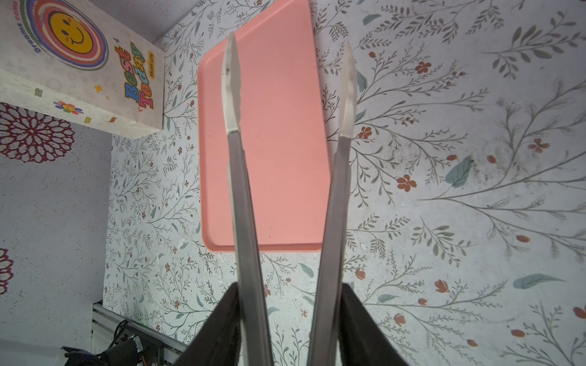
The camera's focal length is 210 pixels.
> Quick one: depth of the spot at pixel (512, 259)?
187 mm
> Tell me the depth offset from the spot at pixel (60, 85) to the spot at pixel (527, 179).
-180 mm
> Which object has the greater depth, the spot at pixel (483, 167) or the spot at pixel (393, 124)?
the spot at pixel (393, 124)
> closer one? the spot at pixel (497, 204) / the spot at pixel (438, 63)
the spot at pixel (497, 204)
